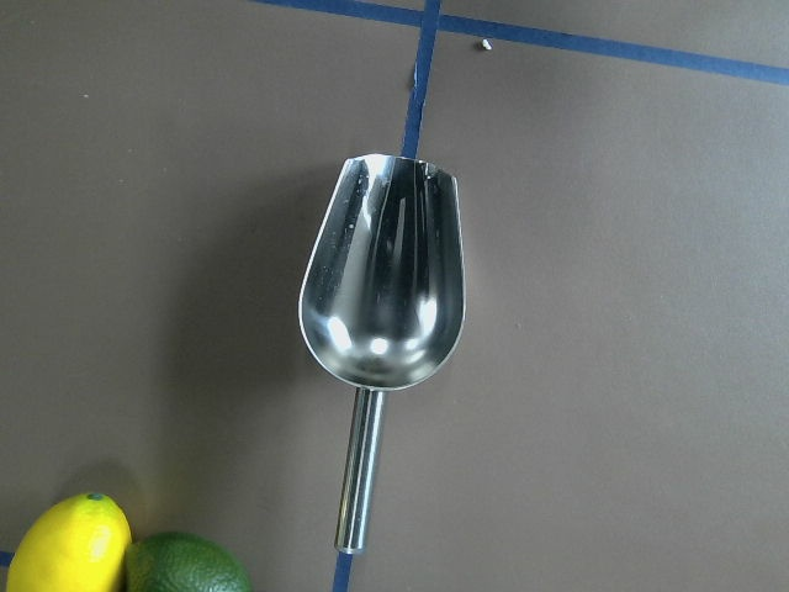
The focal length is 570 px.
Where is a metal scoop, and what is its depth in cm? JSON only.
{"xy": [382, 302], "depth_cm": 34.7}
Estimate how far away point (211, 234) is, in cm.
37.9
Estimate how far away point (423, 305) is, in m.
0.346
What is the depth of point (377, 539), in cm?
38.7
